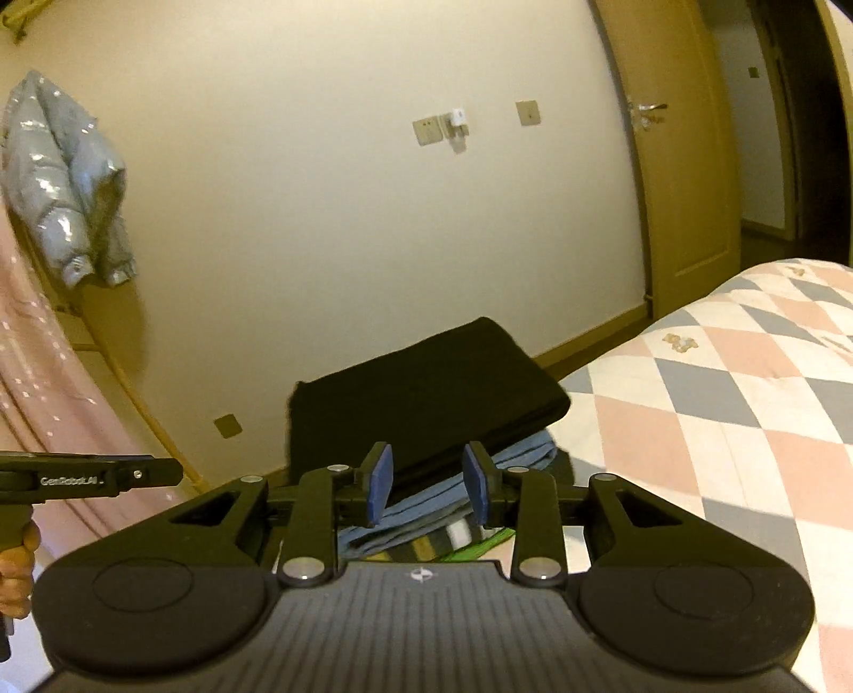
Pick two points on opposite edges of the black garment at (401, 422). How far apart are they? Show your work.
True size ≈ 28.4 cm
Edge pixels: (290, 462), (544, 372)
Size in pixels = √((544 − 290)² + (462 − 372)²) = 269 px
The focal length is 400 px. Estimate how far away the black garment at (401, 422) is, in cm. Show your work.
Distance = focal length × true size ÷ size in pixels = 400 × 28.4 ÷ 269 = 42.2 cm
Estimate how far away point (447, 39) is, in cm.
104.7
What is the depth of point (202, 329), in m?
1.217
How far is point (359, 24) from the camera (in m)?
0.949
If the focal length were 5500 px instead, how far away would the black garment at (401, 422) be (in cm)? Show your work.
Distance = focal length × true size ÷ size in pixels = 5500 × 28.4 ÷ 269 = 580.7 cm
